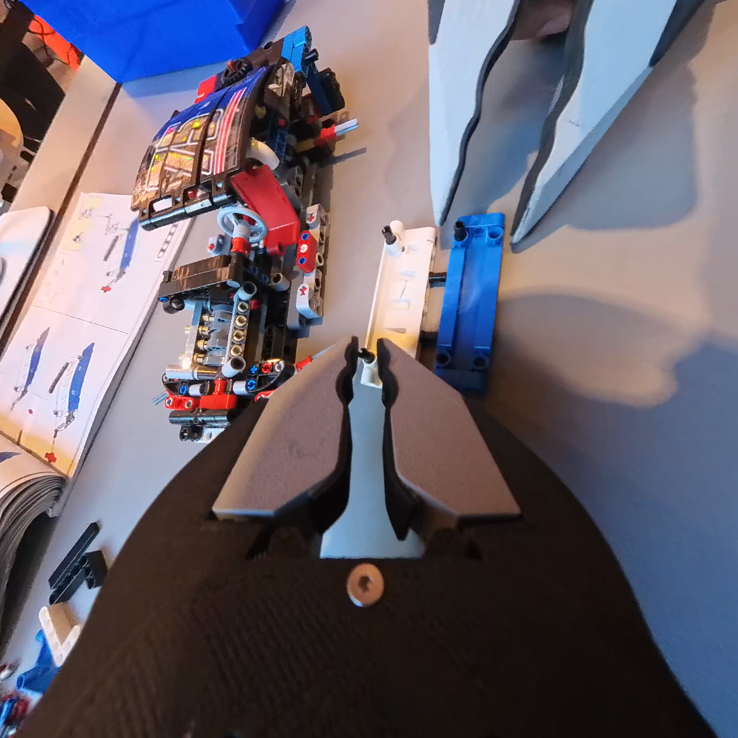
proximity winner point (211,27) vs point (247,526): point (247,526)
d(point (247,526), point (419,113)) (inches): 9.7
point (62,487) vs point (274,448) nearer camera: point (274,448)
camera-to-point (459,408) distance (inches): 3.6
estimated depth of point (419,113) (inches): 7.9
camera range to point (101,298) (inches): 11.0
